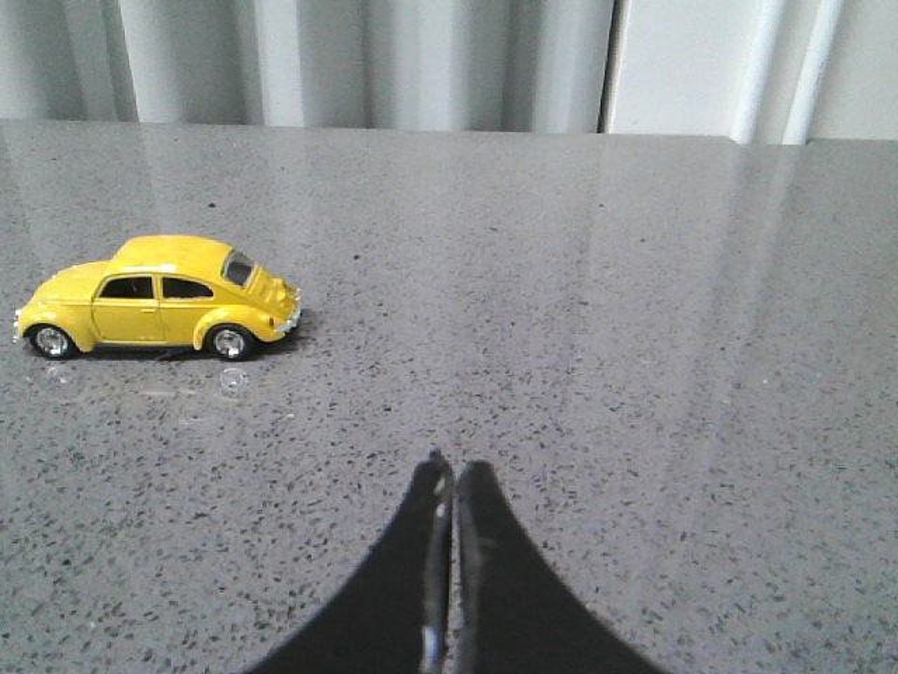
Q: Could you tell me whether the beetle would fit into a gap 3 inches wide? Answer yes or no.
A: Yes
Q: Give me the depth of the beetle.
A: Approximately 10.7 inches
